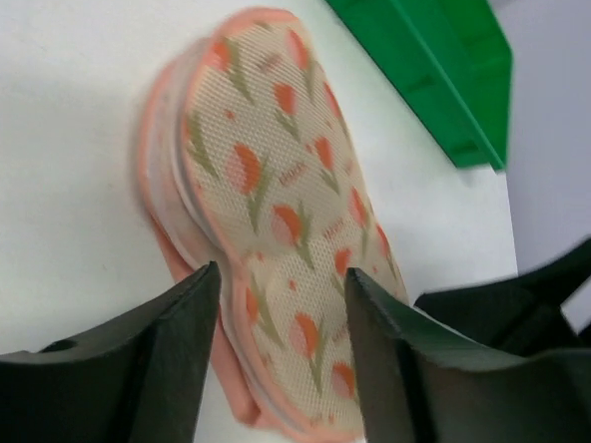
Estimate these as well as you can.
what is distance of the surface at (254, 288) to the camera
Measure in mm.
=> 235 mm
Need depth of the surface at (131, 207) from the camera. Measure in mm.
=> 234 mm
distance camera the surface at (224, 66)
Measure in mm.
=> 245 mm
how far is the surface at (185, 286) from the surface at (302, 3) in real life
Measure in mm.
=> 340 mm
Is the surface at (185, 286) further back in the scene than the surface at (9, 179)?
=> no
Give the 3D distance separating the surface at (131, 207) and the surface at (9, 179). Measure in mm.
=> 61 mm
Tell me how far it is between the surface at (254, 288) and the surface at (57, 41). Measure in mm.
=> 178 mm
Find the difference in distance from the camera, the surface at (302, 3) versus the surface at (57, 41). Measure in mm.
=> 152 mm
